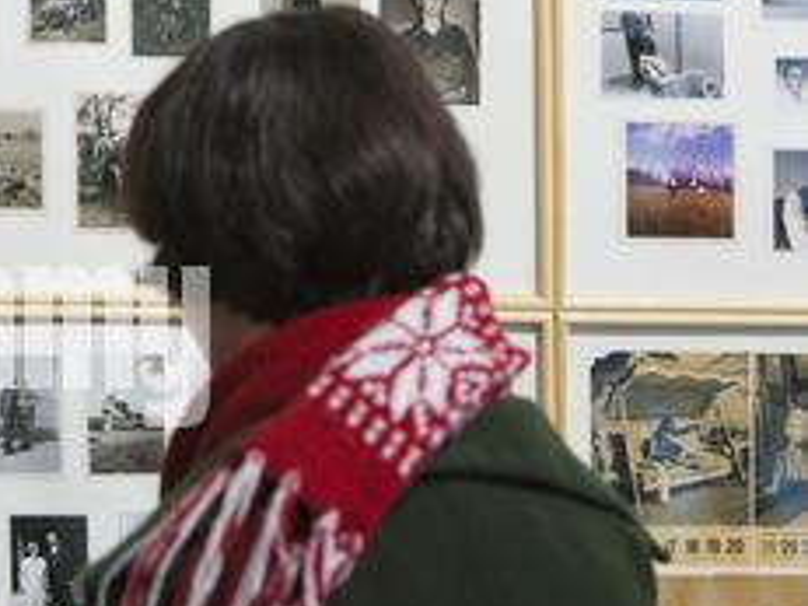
Prompt: Could you tell me whether the sepia toned photograph seen at 676,436 would fit into a gap 0.08 metres wide?
Response: no

Prompt: Estimate depth: the sepia toned photograph seen at 676,436.
Response: 3.62 metres

Prompt: Checking: how far is the red and white patterned scarf from my camera right now?
Response: 2.51 metres

